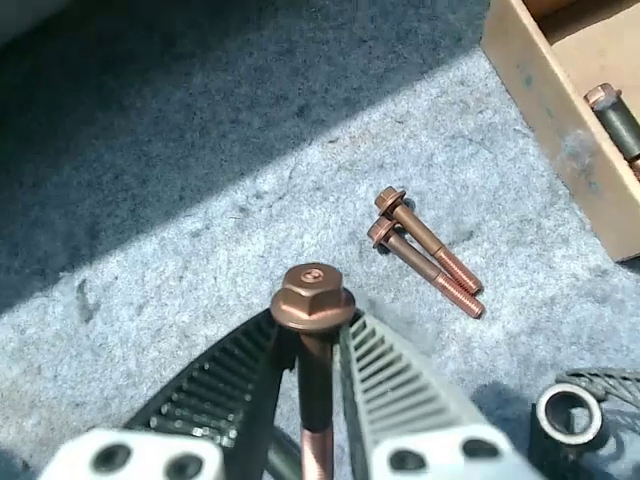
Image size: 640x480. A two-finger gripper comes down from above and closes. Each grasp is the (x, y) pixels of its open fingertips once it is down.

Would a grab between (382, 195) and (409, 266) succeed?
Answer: No

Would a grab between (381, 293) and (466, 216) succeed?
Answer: Yes

